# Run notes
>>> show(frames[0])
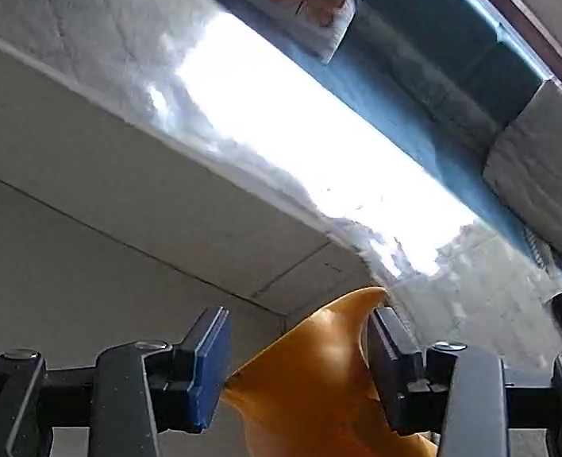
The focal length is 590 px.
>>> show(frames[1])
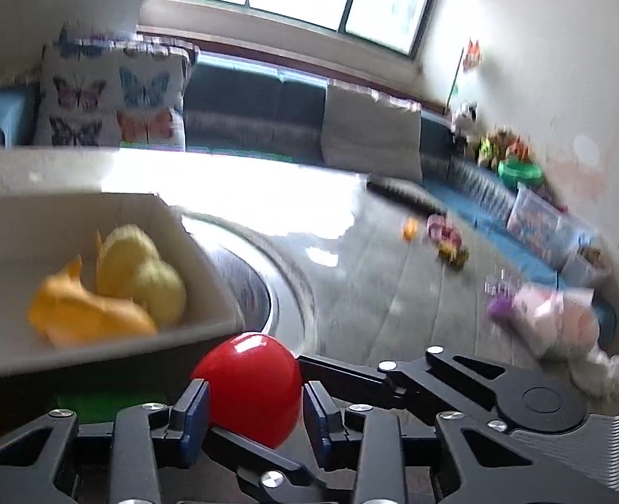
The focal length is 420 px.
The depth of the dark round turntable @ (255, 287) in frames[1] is 40 cm.
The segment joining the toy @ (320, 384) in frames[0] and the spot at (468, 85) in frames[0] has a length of 196 cm.
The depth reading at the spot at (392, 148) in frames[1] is 216 cm.
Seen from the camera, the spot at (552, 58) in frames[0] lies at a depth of 226 cm.
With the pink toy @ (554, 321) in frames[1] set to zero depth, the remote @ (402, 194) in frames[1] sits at 34 cm.
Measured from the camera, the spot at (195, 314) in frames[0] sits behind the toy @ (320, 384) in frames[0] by 17 cm.
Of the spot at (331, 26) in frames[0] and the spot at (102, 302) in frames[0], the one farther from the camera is the spot at (331, 26) in frames[0].
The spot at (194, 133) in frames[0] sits 40 cm from the camera.
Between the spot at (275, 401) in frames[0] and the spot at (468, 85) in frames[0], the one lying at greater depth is the spot at (468, 85) in frames[0].
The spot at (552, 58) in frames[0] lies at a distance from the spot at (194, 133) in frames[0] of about 231 cm.
